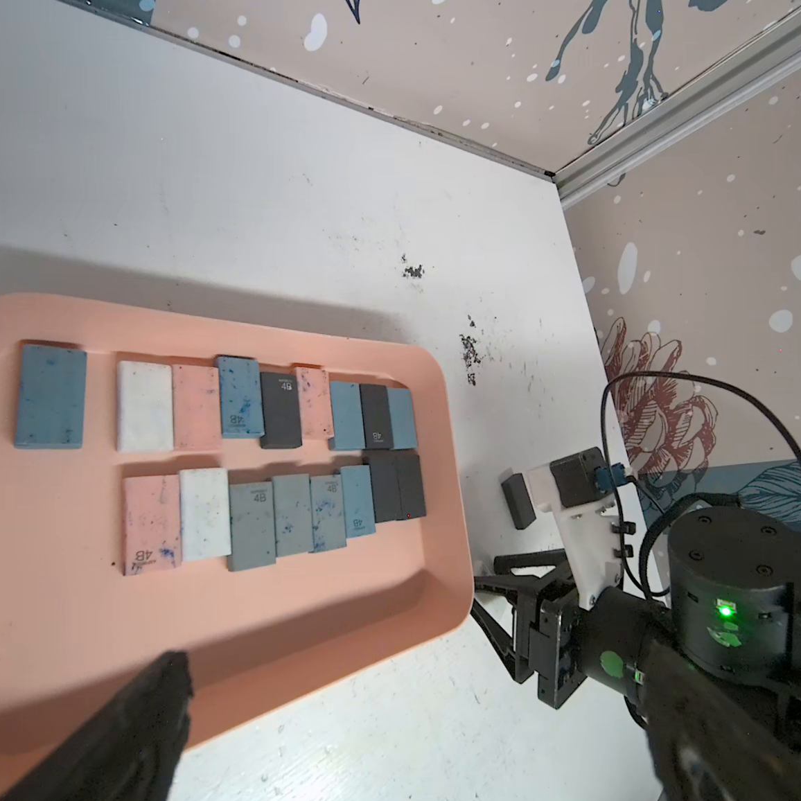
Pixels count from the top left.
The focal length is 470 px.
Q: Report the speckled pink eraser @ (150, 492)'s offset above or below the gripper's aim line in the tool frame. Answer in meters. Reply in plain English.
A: The gripper's vertical error to the speckled pink eraser @ (150, 492), expressed in its own frame, is 0.055 meters down.
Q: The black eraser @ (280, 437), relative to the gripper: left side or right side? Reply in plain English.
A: To center on the black eraser @ (280, 437), the arm must translate left.
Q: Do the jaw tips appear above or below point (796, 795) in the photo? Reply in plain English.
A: In the photo, the jaw tips are above point (796, 795).
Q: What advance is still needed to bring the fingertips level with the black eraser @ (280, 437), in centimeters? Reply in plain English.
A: The forward distance from the fingertips along the gripper's pointing direction to the black eraser @ (280, 437) is 18.7 centimeters.
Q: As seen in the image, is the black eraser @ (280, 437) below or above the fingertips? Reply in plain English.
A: The black eraser @ (280, 437) appears above the fingertips in the image.
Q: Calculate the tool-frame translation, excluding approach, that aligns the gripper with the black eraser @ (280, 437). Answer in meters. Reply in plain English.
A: To center the black eraser @ (280, 437) on the tool axis, the gripper moves 0.082 meters left and 0.058 meters down.
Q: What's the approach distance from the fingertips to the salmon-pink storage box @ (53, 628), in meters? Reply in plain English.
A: The fingertips would draw level with the salmon-pink storage box @ (53, 628) after a forward move of 0.082 meters.
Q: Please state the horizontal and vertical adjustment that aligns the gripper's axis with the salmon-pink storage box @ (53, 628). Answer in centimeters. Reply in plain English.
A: The in-plane displacement from the gripper axis to the salmon-pink storage box @ (53, 628) amounts to 16.1 centimeters left and 8.9 centimeters down.
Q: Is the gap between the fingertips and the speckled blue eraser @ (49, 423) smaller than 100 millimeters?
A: No.
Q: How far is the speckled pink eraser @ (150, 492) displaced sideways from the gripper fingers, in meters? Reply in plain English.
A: The horizontal offset in the image from the tool tip to the speckled pink eraser @ (150, 492) is 0.133 meters left.
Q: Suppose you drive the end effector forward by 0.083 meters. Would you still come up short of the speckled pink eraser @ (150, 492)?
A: Yes.
